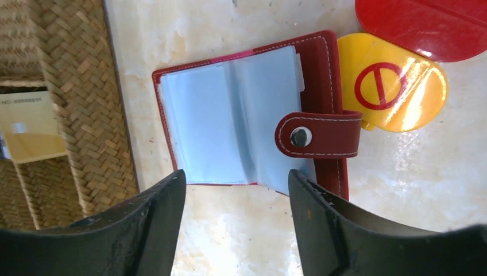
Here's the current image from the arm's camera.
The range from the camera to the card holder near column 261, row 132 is 17.1 centimeters.
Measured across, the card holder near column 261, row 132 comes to 10.0 centimeters.
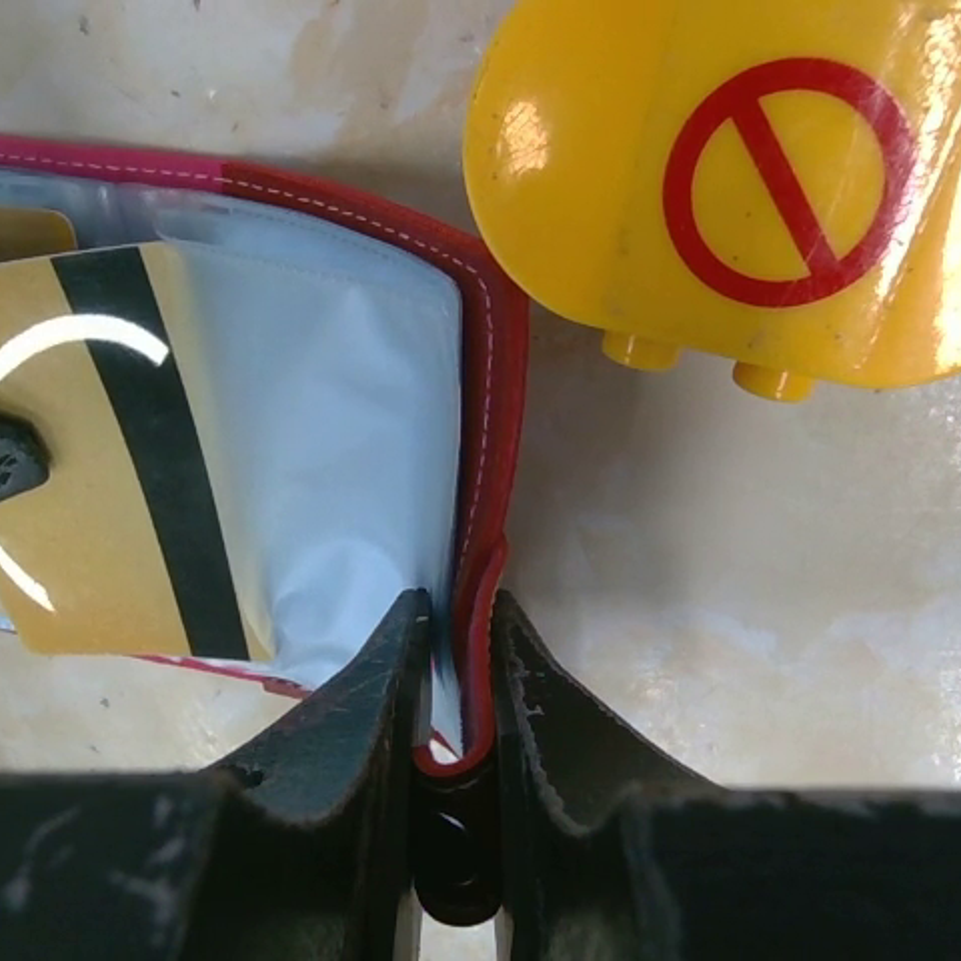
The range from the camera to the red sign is 8.1 centimeters.
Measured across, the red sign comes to 2.3 centimeters.
